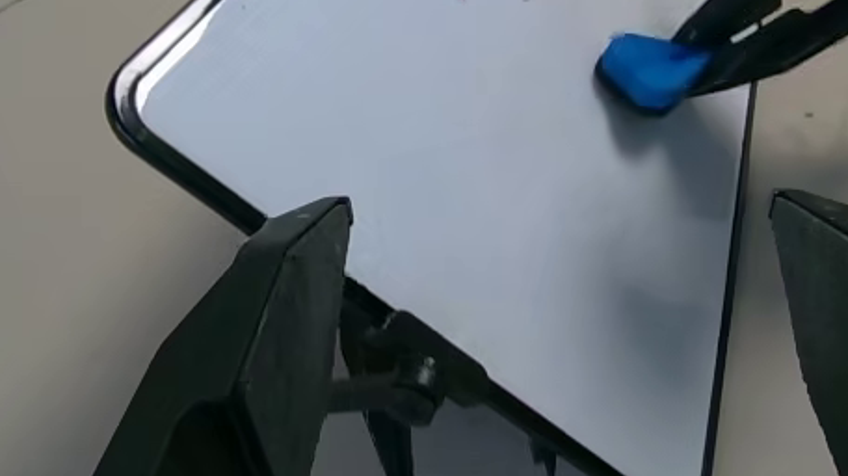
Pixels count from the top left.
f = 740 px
Query: is the blue eraser too wide for a gripper opening of 5 centimeters? Answer yes or no.
Result: No.
Query: The blue eraser is the destination. Which way should the whiteboard at (400,62) be pushed: left or right?
Result: Right.
